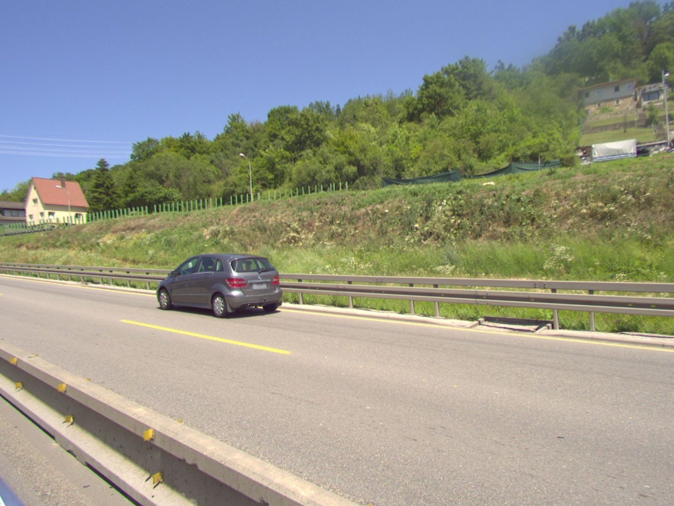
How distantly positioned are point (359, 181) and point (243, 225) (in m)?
17.8

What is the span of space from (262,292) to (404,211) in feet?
65.0

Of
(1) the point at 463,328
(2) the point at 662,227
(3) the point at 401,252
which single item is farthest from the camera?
(3) the point at 401,252

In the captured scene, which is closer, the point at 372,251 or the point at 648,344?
the point at 648,344

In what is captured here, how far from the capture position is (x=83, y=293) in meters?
20.4

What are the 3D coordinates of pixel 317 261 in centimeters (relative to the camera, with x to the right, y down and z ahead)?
(-110, 44, 2523)

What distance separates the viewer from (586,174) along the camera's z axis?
25.9 metres

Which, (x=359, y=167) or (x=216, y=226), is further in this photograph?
(x=359, y=167)

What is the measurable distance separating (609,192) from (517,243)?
544cm

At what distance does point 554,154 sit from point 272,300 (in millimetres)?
42908

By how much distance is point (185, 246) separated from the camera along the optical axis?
1463 inches

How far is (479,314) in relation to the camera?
10.3 meters

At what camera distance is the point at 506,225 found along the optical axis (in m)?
23.9

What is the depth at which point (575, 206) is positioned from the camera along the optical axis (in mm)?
22640

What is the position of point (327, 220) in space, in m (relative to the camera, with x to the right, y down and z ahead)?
(-0.71, -2.22, 32.04)

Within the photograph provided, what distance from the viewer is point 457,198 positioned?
2757 cm

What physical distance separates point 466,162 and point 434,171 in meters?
3.66

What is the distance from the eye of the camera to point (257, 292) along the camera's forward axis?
10109mm

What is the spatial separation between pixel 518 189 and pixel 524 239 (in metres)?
5.46

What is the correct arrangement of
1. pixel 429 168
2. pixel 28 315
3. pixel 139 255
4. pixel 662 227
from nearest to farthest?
pixel 28 315 < pixel 662 227 < pixel 139 255 < pixel 429 168

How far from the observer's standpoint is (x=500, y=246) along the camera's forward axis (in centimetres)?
2109

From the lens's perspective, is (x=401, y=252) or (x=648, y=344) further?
(x=401, y=252)

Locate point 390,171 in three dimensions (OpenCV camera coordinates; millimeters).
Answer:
(6425, -9475, 53688)
